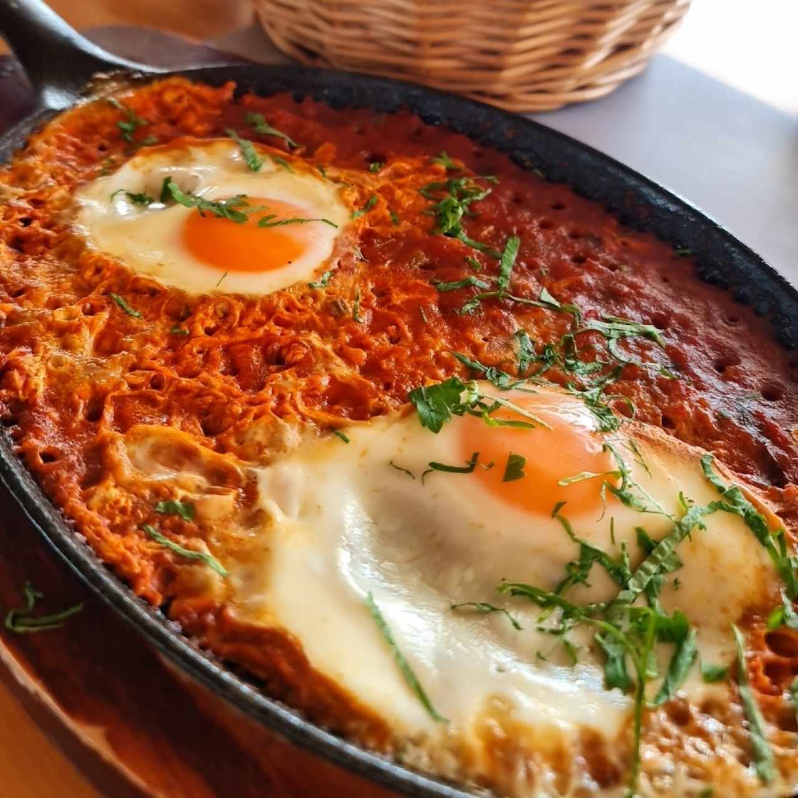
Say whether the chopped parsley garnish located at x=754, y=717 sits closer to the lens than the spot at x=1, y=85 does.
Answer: yep
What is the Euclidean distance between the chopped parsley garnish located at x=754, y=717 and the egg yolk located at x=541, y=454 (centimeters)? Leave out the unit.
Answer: 8
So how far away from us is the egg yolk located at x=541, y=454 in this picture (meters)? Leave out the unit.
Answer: 0.33
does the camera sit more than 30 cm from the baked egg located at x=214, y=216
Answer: yep
